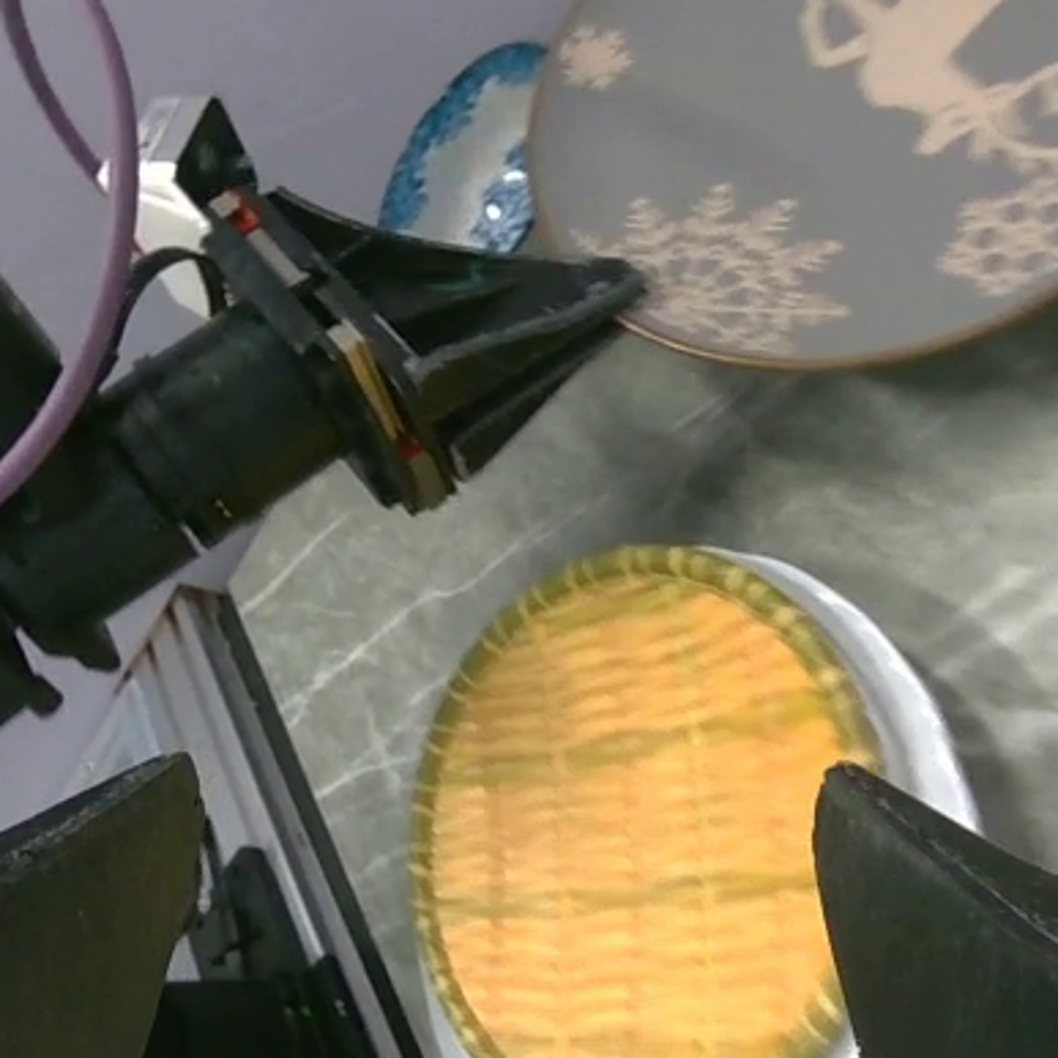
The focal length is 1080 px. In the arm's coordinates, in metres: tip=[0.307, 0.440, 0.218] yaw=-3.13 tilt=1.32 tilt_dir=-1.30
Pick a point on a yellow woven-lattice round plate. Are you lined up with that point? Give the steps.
Yellow woven-lattice round plate: pixel (635, 739)
Going straight down, the gripper lands at: (1054, 900)
Gap right in the picture ≈ -0.104 m
Gap up in the picture ≈ 0.054 m
Picture right, in the arm's axes = (cos(yaw), sin(yaw)) = (cos(-3.13), sin(-3.13)) = (-1.000, -0.012)
Picture up, in the arm's axes = (-sin(yaw), cos(yaw)) = (0.012, -1.000)
Move = gap right × picture right + gap up × picture up = -0.104 × (-1.000, -0.012) + 0.054 × (0.012, -1.000) = (0.105, -0.053) m
Goal = tip + move = (0.307, 0.440) + (0.105, -0.053) = (0.412, 0.387) m
Length of the move = √(0.105² + (-0.053)²) = 0.118 m
Lined up (within 0.02 m)? 0.118 ≥ 0.02, so no
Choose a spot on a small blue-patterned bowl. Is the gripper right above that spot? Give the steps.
Small blue-patterned bowl: pixel (457, 190)
Going straight down, the gripper lands at: (1054, 900)
Gap right in the picture ≈ -0.195 m
Gap up in the picture ≈ 0.329 m
Picture right, in the arm's axes = (cos(yaw), sin(yaw)) = (cos(-3.13), sin(-3.13)) = (-1.000, -0.012)
Picture up, in the arm's axes = (-sin(yaw), cos(yaw)) = (0.012, -1.000)
Move = gap right × picture right + gap up × picture up = -0.195 × (-1.000, -0.012) + 0.329 × (0.012, -1.000) = (0.199, -0.327) m
Goal = tip + move = (0.307, 0.440) + (0.199, -0.327) = (0.506, 0.113) m
Length of the move = √(0.199² + (-0.327)²) = 0.383 m
Lined up (within 0.02 m)? 0.383 ≥ 0.02, so no
